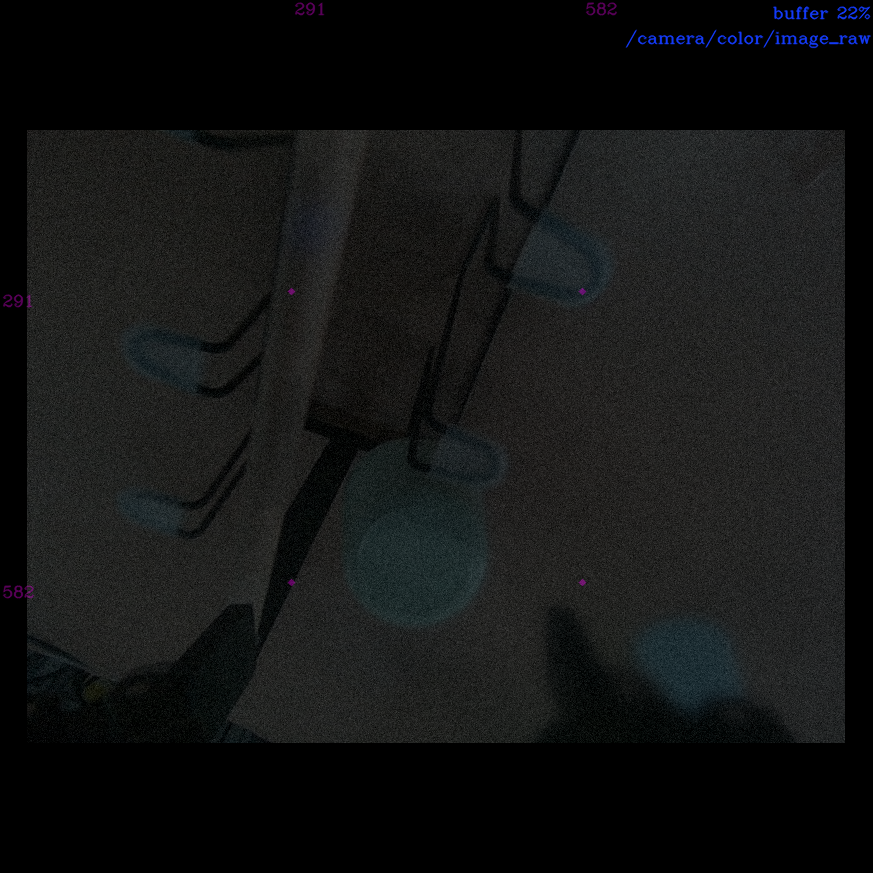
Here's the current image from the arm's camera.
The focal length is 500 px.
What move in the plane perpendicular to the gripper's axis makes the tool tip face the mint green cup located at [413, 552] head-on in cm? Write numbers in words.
Right zero centimetres and up one centimetre.

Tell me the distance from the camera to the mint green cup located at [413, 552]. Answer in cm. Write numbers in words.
Twenty centimetres.

